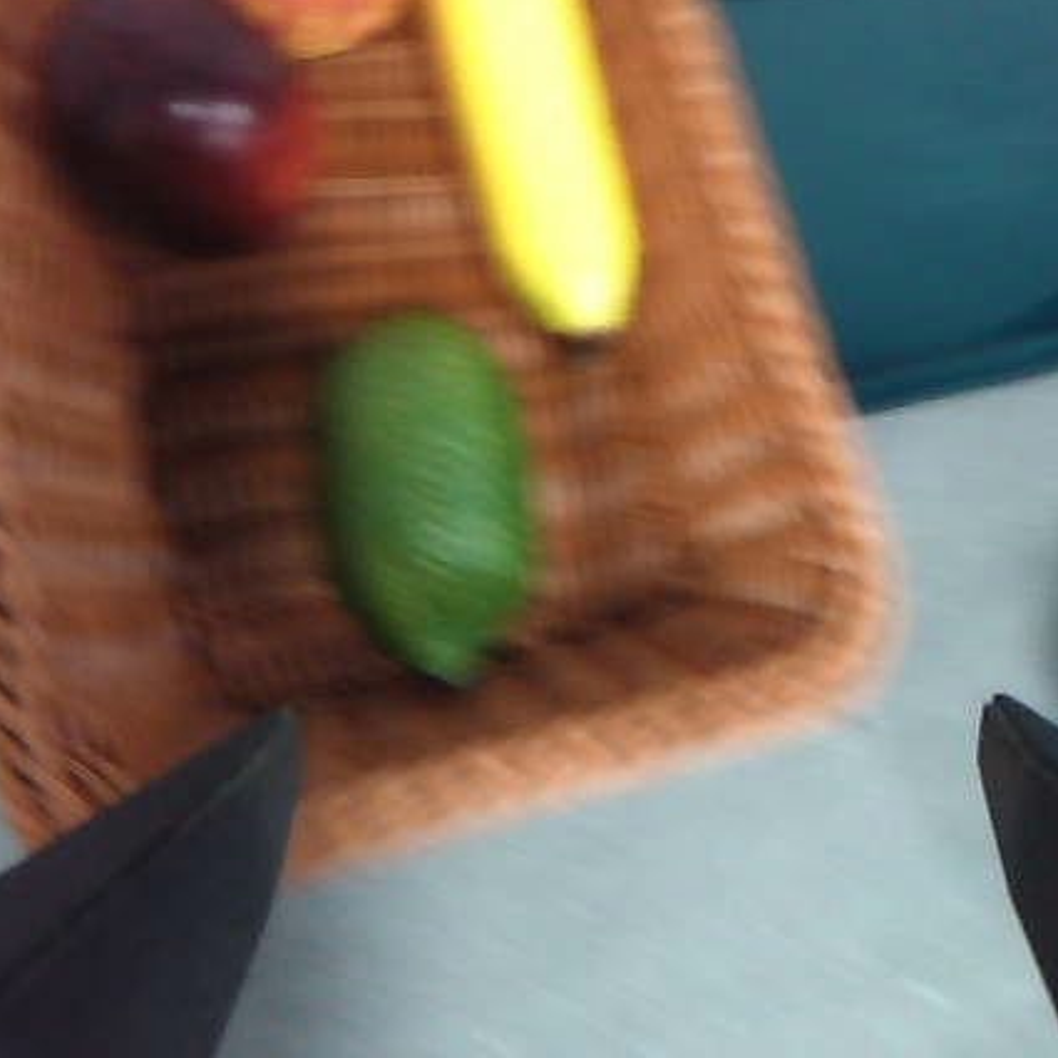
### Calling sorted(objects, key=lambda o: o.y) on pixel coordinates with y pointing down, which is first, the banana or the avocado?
the banana

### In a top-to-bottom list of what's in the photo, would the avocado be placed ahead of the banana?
no

